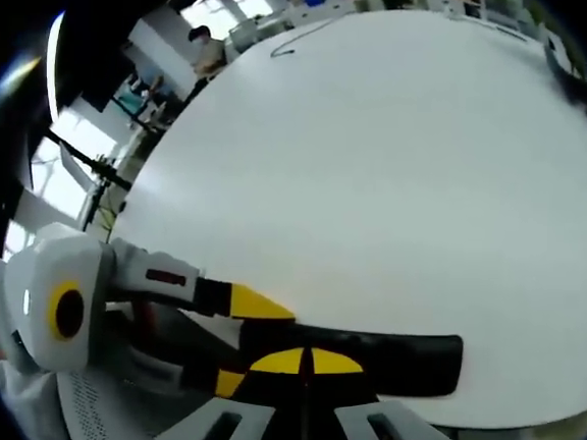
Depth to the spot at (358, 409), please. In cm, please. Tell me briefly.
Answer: The estimated depth of the spot at (358, 409) from the camera is 4.5 cm.
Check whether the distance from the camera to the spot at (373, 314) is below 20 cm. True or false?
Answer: True.
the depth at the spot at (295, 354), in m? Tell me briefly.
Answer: The distance from the camera to the spot at (295, 354) is 0.090 m.
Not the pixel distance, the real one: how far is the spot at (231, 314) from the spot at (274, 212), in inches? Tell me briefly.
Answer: The spot at (231, 314) and the spot at (274, 212) are 4.2 in apart.
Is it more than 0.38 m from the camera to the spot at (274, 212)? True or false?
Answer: False.
